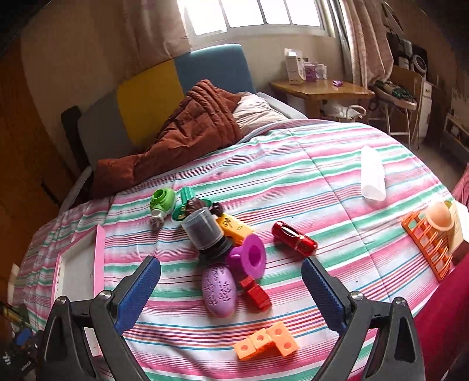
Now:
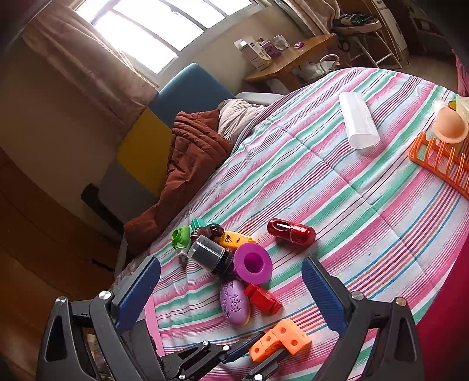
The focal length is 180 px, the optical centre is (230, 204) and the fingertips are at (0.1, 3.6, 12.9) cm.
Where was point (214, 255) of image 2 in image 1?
[212, 234]
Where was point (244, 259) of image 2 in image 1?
[249, 250]
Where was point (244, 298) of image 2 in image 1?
[234, 288]
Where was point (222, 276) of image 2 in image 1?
[211, 258]
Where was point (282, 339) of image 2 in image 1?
[276, 340]
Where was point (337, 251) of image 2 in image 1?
[331, 271]
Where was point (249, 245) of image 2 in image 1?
[255, 238]
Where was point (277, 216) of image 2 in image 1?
[280, 220]
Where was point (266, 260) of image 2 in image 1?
[263, 257]
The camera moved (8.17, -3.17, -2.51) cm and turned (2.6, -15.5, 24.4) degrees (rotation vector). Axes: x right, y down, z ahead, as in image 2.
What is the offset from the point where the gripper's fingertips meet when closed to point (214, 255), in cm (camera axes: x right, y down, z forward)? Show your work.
Match in image 1: (212, 234)
Lens distortion: small
Corrected for the turn = (212, 234) rotated by (-2.6, 15.5, -24.4) degrees = (276, 237)
Disparity in x = 276 - 214 = 62 px
Pixels from centre = 276 - 230 = 46 px
Depth = (focal length · move right - pixels from centre · move ahead) / disparity = (180 · 8.17 - 46 · (-2.51)) / 62 = (1470.6 - (-115.46)) / 62 = 1586.06 / 62 = 25.6 cm
Right of the camera ≈ -2.4 cm
Down from the camera ≈ 7.4 cm
Offset = (right, down, depth) - fingertips = (-2.4, 7.4, 25.6) - (0.1, 3.6, 12.9) = (-2.5, 3.8, 12.7) cm
Between the fingers? no
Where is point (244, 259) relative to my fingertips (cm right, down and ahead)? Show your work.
Match in image 1: (249, 250)
Lens distortion: small
Corrected for the turn = (249, 250) rotated by (-2.6, 15.5, -24.4) degrees = (322, 239)
Disparity in x = 322 - 244 = 78 px
Pixels from centre = 322 - 230 = 92 px
Depth = (focal length · move right - pixels from centre · move ahead) / disparity = (180 · 8.17 - 92 · (-2.51)) / 78 = (1470.6 - (-230.92)) / 78 = 1701.52 / 78 = 21.8 cm
Right of the camera ≈ 1.8 cm
Down from the camera ≈ 6.8 cm
Offset = (right, down, depth) - fingertips = (1.8, 6.8, 21.8) - (0.1, 3.6, 12.9) = (1.7, 3.2, 8.9) cm
Between the fingers? no
